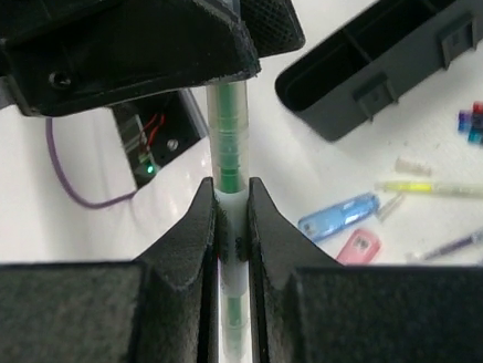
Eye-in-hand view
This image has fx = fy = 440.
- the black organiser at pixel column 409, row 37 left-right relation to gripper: Right.
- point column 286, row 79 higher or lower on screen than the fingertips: Higher.
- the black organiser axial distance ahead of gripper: 211 mm.
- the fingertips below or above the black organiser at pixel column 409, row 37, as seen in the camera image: Below.
